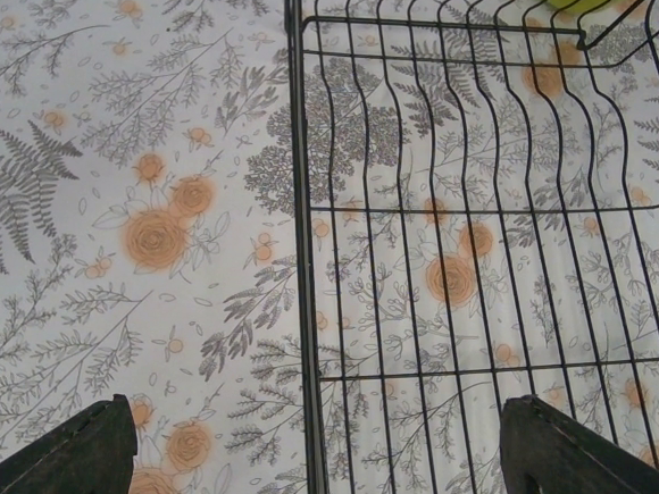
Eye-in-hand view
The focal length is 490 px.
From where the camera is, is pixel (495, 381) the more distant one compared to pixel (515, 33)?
No
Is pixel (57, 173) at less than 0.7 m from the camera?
Yes
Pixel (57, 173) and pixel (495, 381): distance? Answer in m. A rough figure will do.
It comes to 0.35 m.
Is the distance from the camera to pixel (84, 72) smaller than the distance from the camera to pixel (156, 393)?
No
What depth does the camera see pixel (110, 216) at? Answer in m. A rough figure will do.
Around 0.35 m.
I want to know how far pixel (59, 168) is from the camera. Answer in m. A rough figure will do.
Maybe 0.35 m.
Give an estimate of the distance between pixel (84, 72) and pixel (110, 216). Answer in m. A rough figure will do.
Straight line: 0.12 m.
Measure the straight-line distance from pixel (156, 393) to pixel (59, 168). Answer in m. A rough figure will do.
My estimate is 0.18 m.
